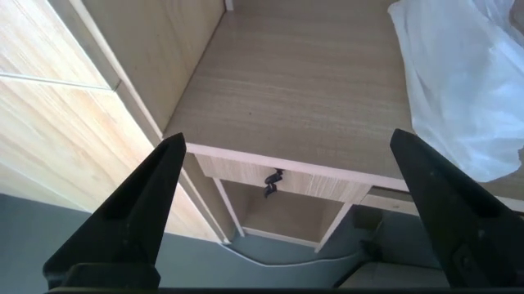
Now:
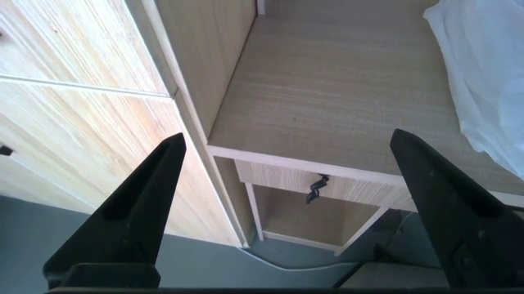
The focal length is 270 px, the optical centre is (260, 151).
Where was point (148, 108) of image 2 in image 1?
[94, 100]
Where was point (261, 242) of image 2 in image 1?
[242, 238]
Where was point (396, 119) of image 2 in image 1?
[351, 114]
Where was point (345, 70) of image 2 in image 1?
[305, 66]
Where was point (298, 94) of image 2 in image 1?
[256, 89]
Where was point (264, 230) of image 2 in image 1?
[243, 226]
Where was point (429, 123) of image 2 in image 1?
[383, 119]
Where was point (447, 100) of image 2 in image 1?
[404, 96]
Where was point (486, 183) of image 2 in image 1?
hidden
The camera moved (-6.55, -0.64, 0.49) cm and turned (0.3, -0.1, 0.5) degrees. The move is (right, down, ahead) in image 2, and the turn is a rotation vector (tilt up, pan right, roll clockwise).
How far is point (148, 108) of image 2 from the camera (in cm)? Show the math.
Same point in image 1: (94, 100)
Lens distortion: small
With the camera's turn undone = (94, 100) rotated by (-0.3, 0.1, -0.5) degrees = (94, 103)
Shift in x = 94 - 148 = -54 px
Pixels from centre = 94 - 260 = -166 px
Depth = (focal length * move right - pixels from centre * move ahead) / shift = (270 * (-6.55) - (-166) * 0.49) / (-54) = (-1768.5 - (-81.34)) / (-54) = -1687.16 / (-54) = 31.2 cm
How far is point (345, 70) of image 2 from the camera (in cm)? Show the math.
Same point in image 1: (305, 66)
Lens distortion: small
With the camera's turn undone = (305, 66) rotated by (-0.3, 0.1, -0.5) degrees = (305, 67)
Shift in x = 305 - 345 = -40 px
Pixels from centre = 305 - 260 = 45 px
Depth = (focal length * move right - pixels from centre * move ahead) / shift = (270 * (-6.55) - 45 * 0.49) / (-40) = (-1768.5 - 22.05) / (-40) = -1790.55 / (-40) = 44.8 cm
